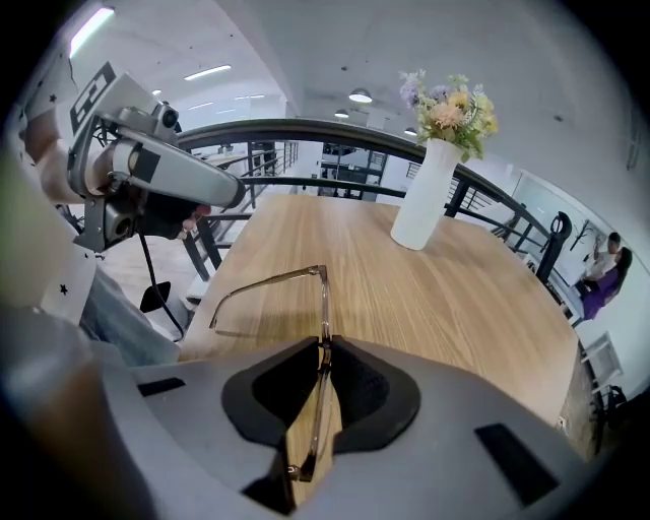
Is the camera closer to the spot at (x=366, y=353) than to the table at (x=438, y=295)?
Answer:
yes
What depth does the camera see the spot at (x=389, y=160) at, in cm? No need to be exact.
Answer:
472 cm
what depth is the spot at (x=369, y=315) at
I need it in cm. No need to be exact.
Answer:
19 cm
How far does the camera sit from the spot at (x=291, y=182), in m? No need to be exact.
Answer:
0.59 m
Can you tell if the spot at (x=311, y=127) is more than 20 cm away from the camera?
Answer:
yes
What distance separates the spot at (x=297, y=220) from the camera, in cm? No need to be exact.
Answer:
36 cm
